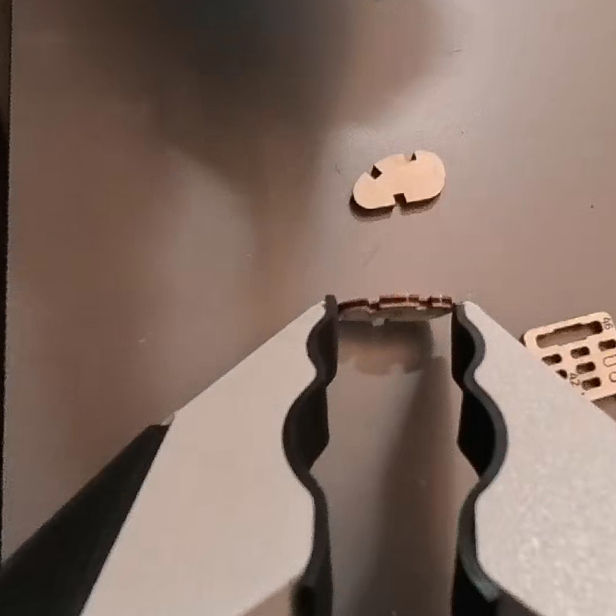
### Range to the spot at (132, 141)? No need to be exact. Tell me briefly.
7 inches, roughly.

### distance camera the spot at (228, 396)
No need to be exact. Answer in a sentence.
I'd estimate 4 inches.

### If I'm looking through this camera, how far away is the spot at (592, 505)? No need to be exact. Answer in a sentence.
The spot at (592, 505) sits about 3 inches away.

